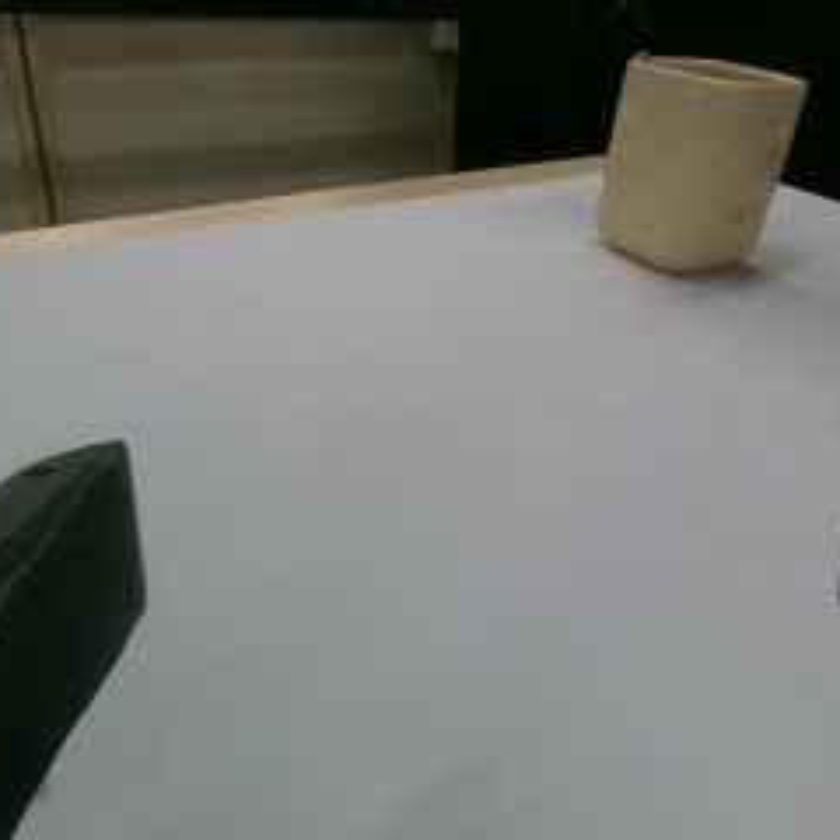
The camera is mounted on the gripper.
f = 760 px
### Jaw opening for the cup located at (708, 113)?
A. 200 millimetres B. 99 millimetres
B

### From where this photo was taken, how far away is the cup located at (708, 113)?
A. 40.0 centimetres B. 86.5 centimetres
A

